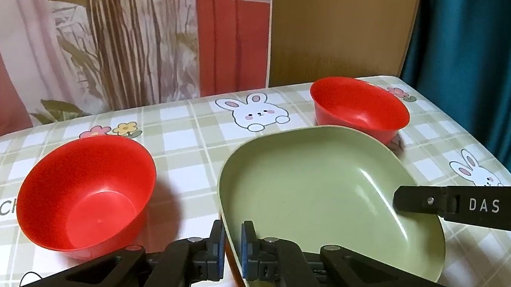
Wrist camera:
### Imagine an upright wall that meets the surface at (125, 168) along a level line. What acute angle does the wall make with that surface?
25°

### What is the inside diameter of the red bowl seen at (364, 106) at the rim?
4.2 inches

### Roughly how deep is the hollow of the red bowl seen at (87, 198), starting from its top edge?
1.8 inches

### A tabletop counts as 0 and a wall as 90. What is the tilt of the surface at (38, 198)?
66°

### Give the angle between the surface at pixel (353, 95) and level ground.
63°

